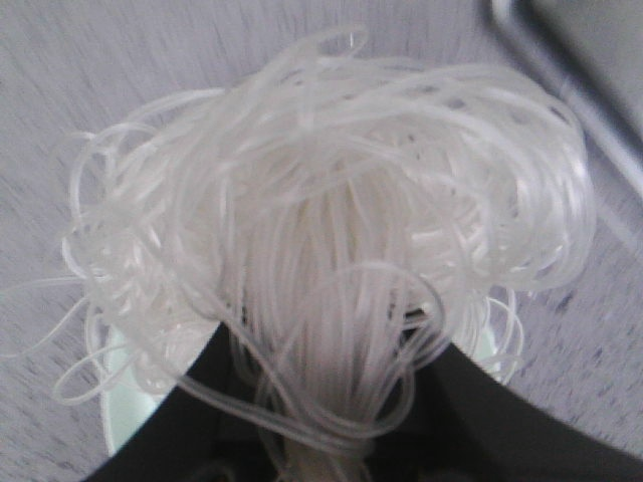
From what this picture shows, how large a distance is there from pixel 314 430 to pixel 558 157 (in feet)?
0.569

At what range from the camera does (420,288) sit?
9.7 cm

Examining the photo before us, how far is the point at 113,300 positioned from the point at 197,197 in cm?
9.1

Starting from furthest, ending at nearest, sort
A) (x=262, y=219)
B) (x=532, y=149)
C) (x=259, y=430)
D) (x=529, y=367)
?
(x=529, y=367) → (x=532, y=149) → (x=262, y=219) → (x=259, y=430)

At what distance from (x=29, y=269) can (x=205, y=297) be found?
21.6 cm

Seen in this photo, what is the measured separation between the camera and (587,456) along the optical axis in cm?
6.0

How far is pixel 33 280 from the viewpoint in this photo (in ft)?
0.879

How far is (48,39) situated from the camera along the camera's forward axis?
0.939 feet

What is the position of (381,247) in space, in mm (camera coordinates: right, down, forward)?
(12, 6, 98)

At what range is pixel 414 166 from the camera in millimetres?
112

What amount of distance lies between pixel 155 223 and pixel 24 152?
185mm

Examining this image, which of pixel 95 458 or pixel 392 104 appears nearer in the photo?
pixel 392 104

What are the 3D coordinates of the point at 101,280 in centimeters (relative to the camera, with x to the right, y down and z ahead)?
(-8.2, 2.3, 18.5)

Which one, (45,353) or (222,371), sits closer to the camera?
(222,371)

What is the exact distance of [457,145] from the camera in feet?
0.428

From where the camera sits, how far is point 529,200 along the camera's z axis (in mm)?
173

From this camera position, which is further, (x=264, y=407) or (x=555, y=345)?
(x=555, y=345)

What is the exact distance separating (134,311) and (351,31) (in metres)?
0.192

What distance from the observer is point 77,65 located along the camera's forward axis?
0.284 m

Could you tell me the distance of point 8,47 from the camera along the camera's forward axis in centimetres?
28.7

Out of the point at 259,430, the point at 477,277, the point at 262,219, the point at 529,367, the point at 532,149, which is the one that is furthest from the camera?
the point at 529,367

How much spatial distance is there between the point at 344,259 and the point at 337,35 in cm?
21.6

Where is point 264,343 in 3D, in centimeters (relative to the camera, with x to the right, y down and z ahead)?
(-1.1, 2.3, 9.2)
